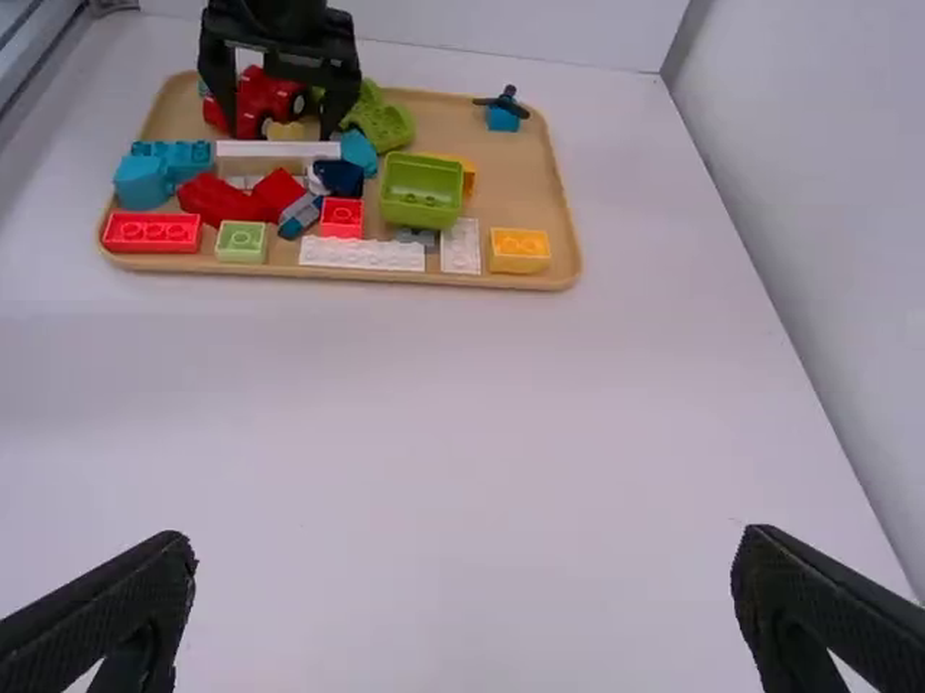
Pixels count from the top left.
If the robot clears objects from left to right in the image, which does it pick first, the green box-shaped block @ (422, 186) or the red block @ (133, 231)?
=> the red block
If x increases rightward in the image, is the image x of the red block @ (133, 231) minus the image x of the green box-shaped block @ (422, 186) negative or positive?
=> negative
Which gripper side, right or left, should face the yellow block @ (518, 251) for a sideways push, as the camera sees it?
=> right
